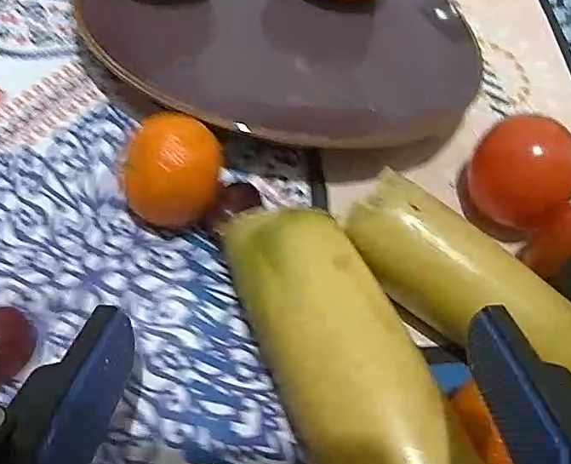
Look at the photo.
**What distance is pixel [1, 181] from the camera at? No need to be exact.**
6in.

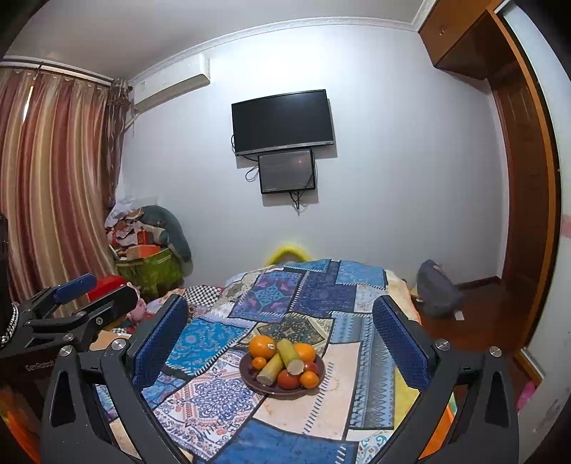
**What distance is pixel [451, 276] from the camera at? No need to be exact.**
59in.

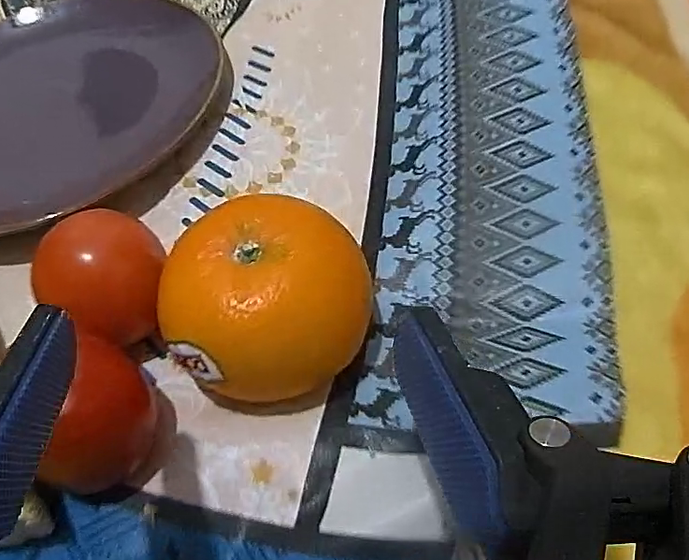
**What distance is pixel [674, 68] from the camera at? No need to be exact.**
8in.

